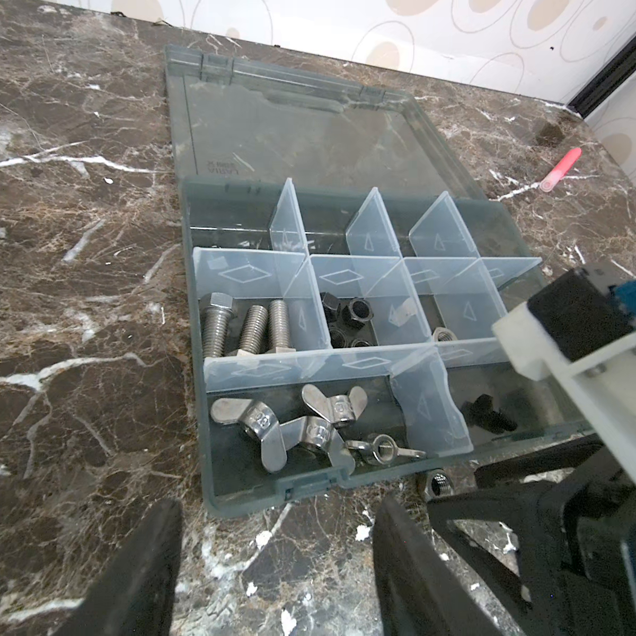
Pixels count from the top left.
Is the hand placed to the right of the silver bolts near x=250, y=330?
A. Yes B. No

A.

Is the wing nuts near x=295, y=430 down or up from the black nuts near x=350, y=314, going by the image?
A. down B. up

A.

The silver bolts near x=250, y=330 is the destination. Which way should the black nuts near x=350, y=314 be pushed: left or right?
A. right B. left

B.

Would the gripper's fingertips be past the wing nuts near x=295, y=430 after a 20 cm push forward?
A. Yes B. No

A.

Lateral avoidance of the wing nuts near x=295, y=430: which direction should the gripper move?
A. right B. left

B.

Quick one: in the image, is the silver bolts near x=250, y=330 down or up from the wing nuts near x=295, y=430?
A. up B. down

A.

